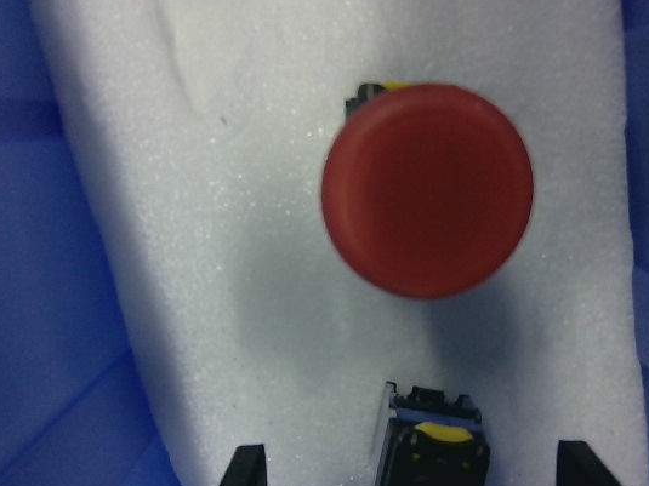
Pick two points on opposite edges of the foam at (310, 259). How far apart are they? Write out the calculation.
Real span ≈ 16.4 cm
Opposite edges: (110, 259), (631, 259)
Apparent span = 631 − 110 = 521 px
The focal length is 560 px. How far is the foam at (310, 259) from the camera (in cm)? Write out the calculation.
Depth = focal length × real span / apparent span = 560 × 16.4 / 521 = 17.6 cm
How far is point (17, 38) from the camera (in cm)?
15.6
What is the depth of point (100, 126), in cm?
16.7
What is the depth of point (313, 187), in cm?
17.0
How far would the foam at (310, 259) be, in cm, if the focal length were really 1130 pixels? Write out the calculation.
Depth = focal length × real span / apparent span = 1130 × 16.4 / 521 = 35.6 cm
